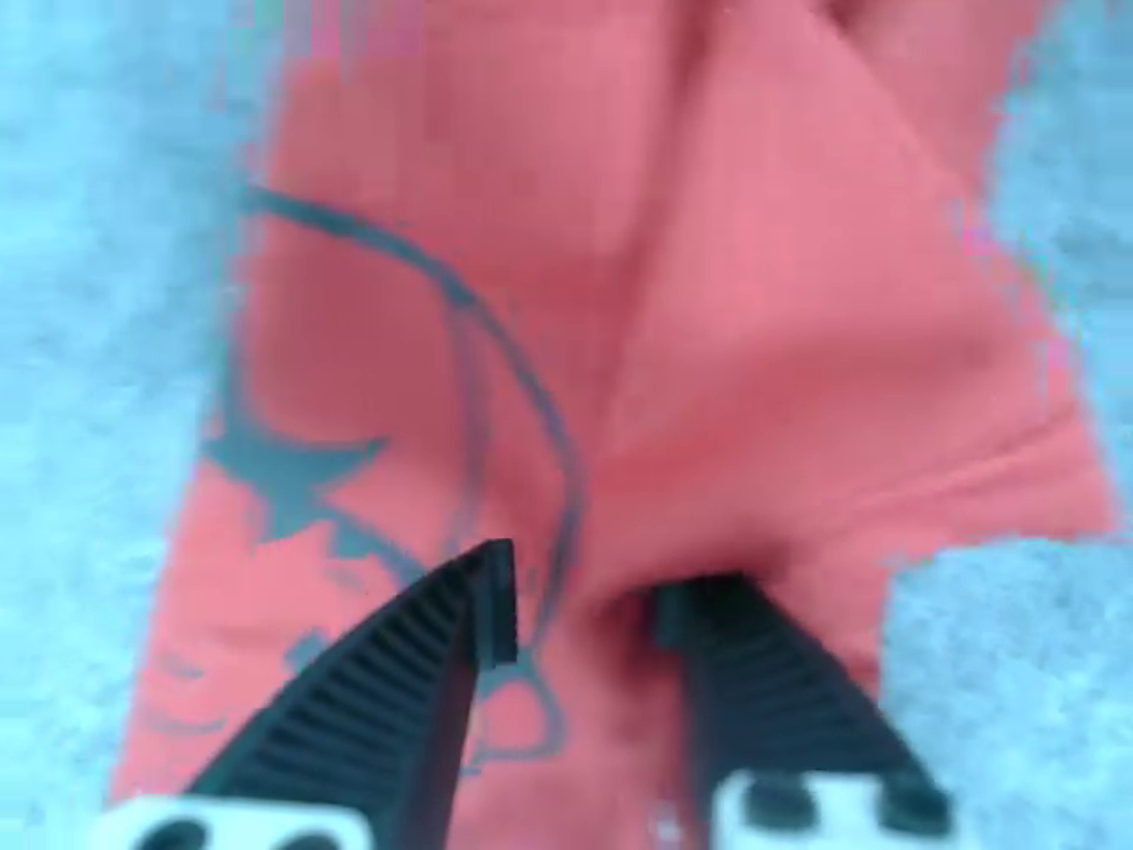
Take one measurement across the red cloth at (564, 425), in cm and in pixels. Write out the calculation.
Actual size ≈ 15.8 cm
Endpoints: (208, 425), (1089, 425)
Apparent size = 1089 − 208 = 881 px
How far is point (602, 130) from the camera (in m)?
0.12
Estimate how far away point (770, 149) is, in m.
0.12
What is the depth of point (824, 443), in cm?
12.6
